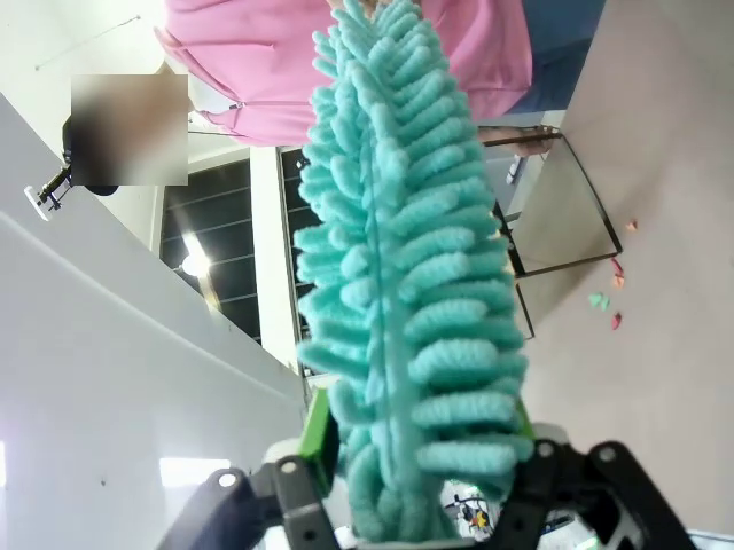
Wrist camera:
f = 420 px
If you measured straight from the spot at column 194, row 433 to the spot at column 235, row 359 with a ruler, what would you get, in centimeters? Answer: Roughly 115.4 cm.
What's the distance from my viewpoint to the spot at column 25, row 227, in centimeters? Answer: It's 142.8 cm away.
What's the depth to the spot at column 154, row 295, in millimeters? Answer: Roughly 2520 mm from the viewpoint.
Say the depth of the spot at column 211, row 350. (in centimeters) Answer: Somewhere near 322.9 cm.
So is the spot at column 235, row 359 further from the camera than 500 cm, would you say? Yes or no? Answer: No.
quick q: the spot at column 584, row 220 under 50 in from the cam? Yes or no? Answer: Yes.
